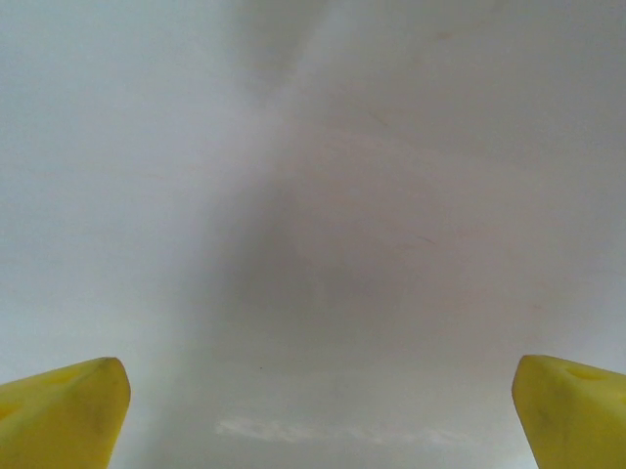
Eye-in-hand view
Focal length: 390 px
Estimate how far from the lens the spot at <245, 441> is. The spot at <245, 441> sits about 13.3 centimetres away.
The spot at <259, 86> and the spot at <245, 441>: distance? It comes to 12.1 centimetres.
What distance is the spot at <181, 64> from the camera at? The spot at <181, 64> sits about 12.3 centimetres away.
